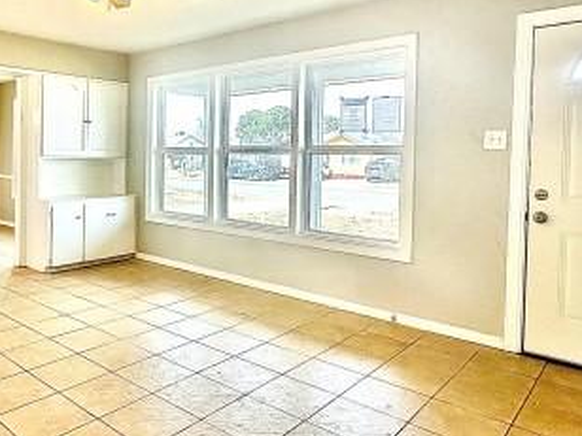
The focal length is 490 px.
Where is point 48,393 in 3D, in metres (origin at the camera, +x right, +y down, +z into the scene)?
(-1.30, 0.94, 2.47)

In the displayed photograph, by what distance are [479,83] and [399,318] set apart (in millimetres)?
1807

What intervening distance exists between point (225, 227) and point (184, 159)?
1.02 meters

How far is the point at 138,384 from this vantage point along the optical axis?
2.71 metres

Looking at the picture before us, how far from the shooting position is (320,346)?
355 cm

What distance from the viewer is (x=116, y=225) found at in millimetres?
5402

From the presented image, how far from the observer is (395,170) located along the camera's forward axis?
163 inches

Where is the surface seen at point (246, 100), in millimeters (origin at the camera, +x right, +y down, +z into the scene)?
(-483, -1205, 4901)

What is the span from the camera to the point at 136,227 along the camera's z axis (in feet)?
18.8

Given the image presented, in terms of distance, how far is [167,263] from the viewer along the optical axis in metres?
5.49

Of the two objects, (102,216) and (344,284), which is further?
(102,216)

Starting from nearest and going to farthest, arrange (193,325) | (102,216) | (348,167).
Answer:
(193,325) < (348,167) < (102,216)

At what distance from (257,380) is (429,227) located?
5.85ft

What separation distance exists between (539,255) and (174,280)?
303 centimetres

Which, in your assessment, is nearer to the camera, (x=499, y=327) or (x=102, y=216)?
(x=499, y=327)

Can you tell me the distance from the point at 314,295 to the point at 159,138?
8.39 feet

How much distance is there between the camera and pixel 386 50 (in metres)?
4.00

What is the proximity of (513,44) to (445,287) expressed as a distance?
173cm

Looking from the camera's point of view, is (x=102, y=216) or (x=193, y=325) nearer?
(x=193, y=325)

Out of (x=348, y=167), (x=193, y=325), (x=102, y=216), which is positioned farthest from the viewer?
(x=102, y=216)

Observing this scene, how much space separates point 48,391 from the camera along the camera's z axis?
8.17 feet

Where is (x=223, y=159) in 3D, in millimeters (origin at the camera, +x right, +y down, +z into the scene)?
(-739, -627, 5073)

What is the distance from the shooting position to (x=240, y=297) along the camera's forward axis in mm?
4514
